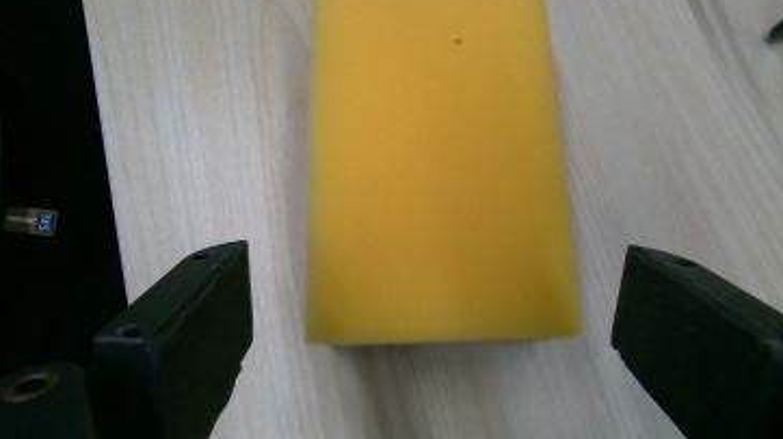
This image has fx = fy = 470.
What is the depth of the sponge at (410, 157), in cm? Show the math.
Real size ≈ 6.8 cm
Edge pixels: (310, 157), (561, 157)
Size in pixels = 561 - 310 = 251 px
Distance from the camera = focal length * real size / size in pixels = 470 * 6.8 / 251 = 12.7 cm
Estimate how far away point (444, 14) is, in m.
0.136
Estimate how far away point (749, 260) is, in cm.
15.3
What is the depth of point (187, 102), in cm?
16.9
